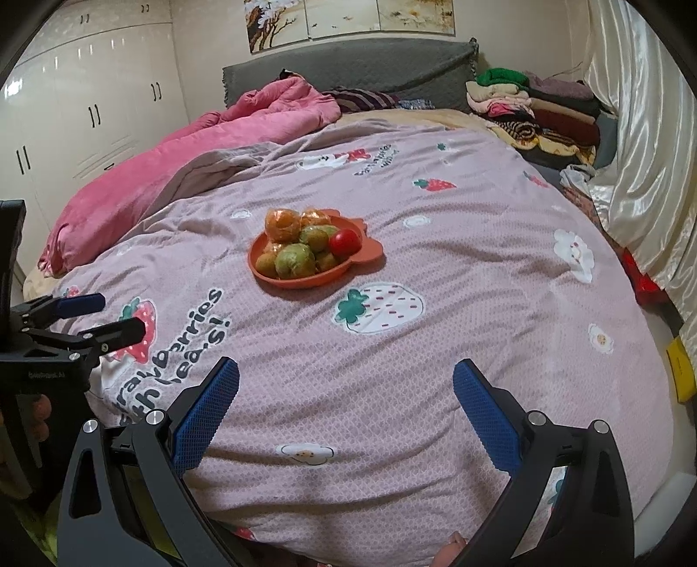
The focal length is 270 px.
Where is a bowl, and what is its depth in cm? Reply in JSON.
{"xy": [371, 249], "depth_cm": 26.9}
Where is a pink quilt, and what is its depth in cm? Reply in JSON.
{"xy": [279, 113], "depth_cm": 78.6}
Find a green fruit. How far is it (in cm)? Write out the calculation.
Pixel: (294, 261)
Edges: (275, 263), (315, 259)
Apparent size = sqrt((315 - 275)^2 + (263 - 259)^2) = 40 px
True size ≈ 3.9 cm
Distance = focal length * true size / apparent size = 270 * 3.9 / 40 = 26.3 cm
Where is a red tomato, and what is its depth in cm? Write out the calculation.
Pixel: (344, 243)
Edges: (332, 253), (356, 234)
Apparent size = sqrt((356 - 332)^2 + (253 - 234)^2) = 31 px
True size ≈ 3.1 cm
Distance = focal length * true size / apparent size = 270 * 3.1 / 31 = 27.0 cm
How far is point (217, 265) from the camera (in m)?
0.310
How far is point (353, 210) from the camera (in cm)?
36.7
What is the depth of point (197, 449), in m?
0.067
